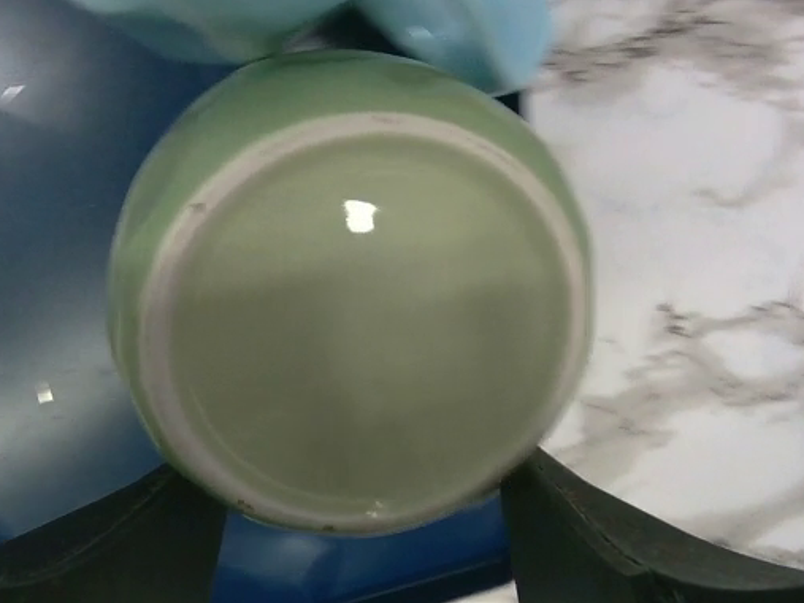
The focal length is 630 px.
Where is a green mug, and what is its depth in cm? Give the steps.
Position in the image: (349, 267)
Opposite edges: (110, 291), (592, 291)
Size in the image = 592 - 110 = 482 px
Actual size: about 8.0 cm
Distance = focal length * actual size / size in the image = 630 * 8.0 / 482 = 10.5 cm
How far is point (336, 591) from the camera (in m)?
0.231
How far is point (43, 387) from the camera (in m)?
0.176
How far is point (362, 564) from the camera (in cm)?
22.8
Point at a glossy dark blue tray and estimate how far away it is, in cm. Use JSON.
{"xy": [22, 115], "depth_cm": 14.8}
